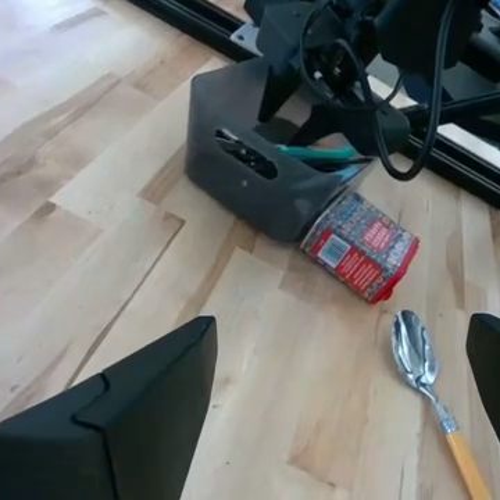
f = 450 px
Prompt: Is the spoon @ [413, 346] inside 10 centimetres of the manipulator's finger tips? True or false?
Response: false

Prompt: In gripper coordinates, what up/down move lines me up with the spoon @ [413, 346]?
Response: down: 13.5 centimetres

